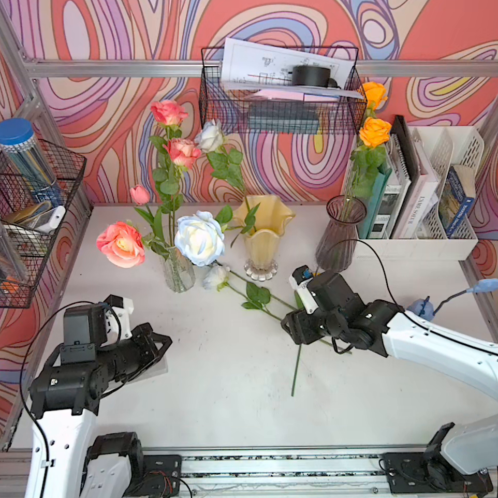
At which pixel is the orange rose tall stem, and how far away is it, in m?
(375, 100), 0.869 m
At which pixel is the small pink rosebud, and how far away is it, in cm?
(141, 195), 82.1 cm
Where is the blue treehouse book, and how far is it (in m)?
(456, 202), 1.024 m
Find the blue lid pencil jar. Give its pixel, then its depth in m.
(18, 138), 0.703 m
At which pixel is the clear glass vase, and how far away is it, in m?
(179, 273), 0.978 m
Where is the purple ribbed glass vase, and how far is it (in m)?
(343, 214), 0.976 m
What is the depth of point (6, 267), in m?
0.691
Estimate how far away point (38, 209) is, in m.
0.774
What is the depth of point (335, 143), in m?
1.109
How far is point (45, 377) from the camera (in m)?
0.498
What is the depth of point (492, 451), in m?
0.543
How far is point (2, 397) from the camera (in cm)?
85.0
